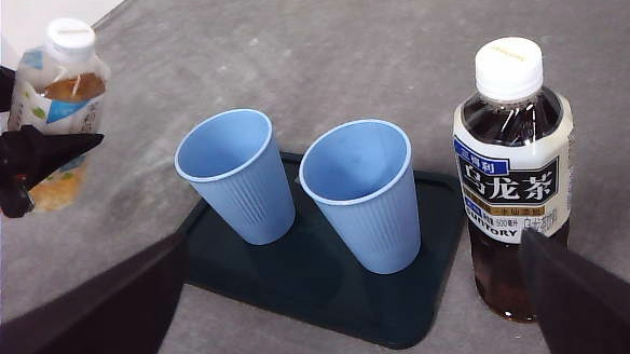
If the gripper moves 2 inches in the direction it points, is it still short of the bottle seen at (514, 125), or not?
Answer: Yes.
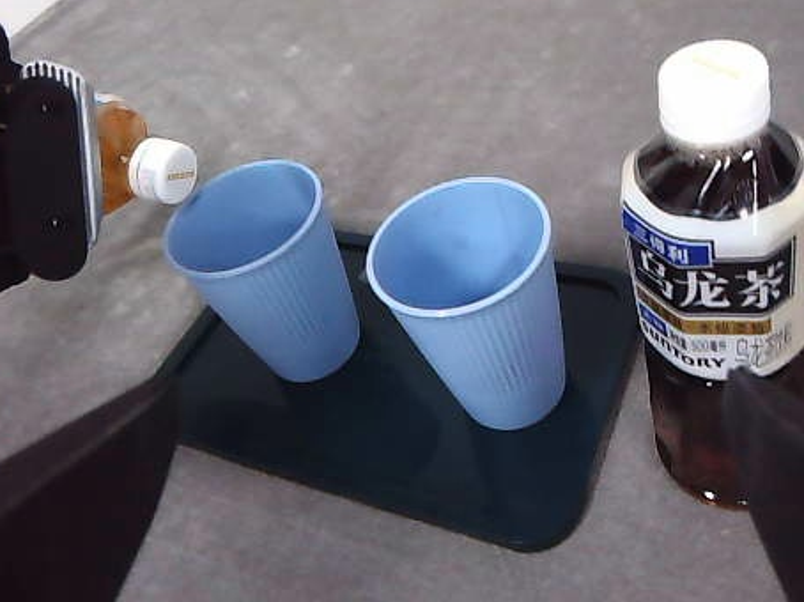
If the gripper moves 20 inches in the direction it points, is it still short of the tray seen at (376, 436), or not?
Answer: No.
